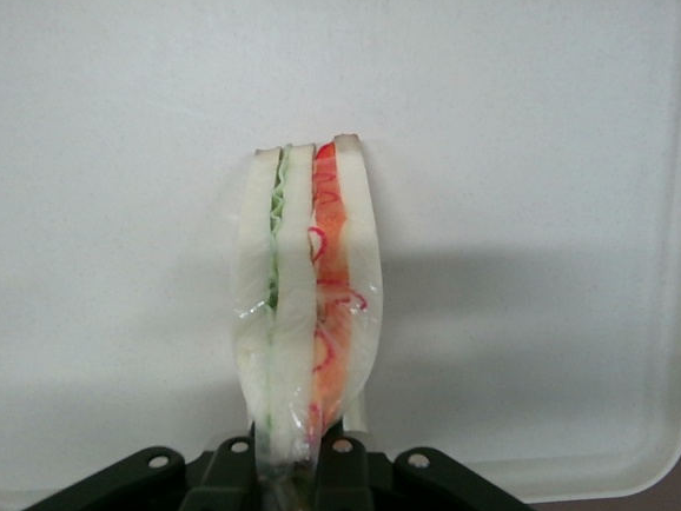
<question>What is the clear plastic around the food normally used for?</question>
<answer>Keeping food fresh and clean.</answer>
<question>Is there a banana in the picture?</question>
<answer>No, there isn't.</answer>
<question>Report the depth value at the tray located at <570, 211>.</question>
<answer>22.0cm</answer>
<question>depth check: the spot at <509, 111> vs the wrapped sandwich located at <306, 319>, which is farther</question>
<answer>The spot at <509, 111></answer>
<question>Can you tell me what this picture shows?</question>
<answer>A black gripper is at the bottom of a view of a sandwich in clear plastic wrap, with green and reddish-orange fillings, against a pale, smooth tray-like surface.</answer>
